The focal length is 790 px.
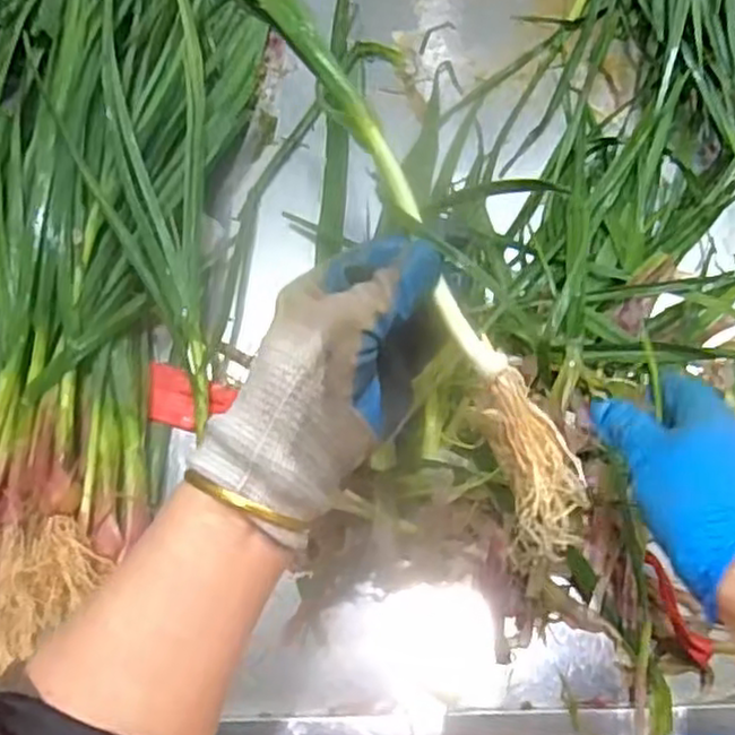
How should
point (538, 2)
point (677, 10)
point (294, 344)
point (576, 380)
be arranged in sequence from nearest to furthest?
point (294, 344)
point (576, 380)
point (677, 10)
point (538, 2)

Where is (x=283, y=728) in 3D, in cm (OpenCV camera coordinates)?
(-5.4, 23.4, 51.1)

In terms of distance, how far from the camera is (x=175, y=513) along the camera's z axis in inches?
13.39

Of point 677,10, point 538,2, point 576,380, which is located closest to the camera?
point 576,380

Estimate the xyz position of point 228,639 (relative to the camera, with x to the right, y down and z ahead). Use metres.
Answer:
(-0.058, 0.115, 0.338)

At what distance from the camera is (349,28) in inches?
27.73

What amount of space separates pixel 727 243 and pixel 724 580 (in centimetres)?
34.5

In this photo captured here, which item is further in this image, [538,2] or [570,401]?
[538,2]

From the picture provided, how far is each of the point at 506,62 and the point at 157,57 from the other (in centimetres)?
28.9

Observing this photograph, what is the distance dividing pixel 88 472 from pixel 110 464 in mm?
15

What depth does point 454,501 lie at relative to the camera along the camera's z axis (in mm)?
532

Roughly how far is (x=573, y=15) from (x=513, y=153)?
0.143 metres

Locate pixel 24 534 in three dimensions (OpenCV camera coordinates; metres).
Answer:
(-0.234, 0.115, 0.560)

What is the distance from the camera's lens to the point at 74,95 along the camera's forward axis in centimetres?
62.5

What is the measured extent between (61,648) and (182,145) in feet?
1.393

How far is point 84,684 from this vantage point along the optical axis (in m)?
0.310

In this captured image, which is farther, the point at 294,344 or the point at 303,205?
the point at 303,205

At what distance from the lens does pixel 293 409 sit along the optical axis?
1.142 ft

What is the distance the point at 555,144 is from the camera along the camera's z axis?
64.3 centimetres

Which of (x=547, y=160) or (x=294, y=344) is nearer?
(x=294, y=344)

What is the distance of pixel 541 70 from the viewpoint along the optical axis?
2.202ft

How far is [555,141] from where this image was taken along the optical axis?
64.5 centimetres

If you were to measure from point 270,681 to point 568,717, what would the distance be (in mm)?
202
